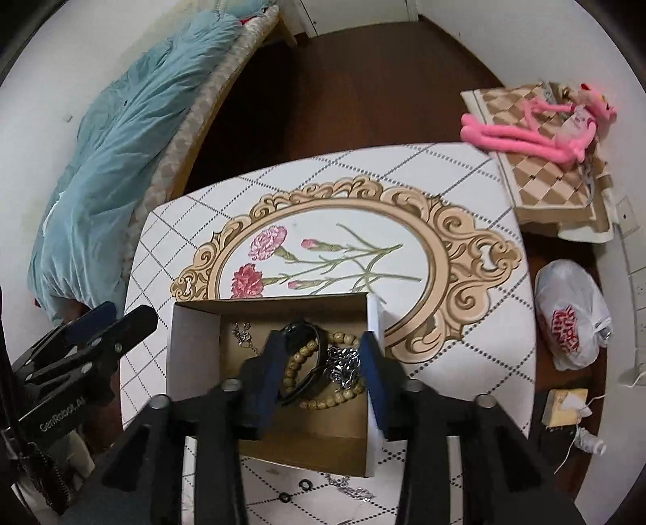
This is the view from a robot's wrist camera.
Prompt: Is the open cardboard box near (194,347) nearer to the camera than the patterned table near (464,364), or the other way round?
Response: The patterned table

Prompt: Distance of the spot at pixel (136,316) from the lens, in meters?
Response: 0.119 m

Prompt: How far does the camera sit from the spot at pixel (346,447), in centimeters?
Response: 16.5 cm

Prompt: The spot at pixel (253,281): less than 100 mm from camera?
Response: No

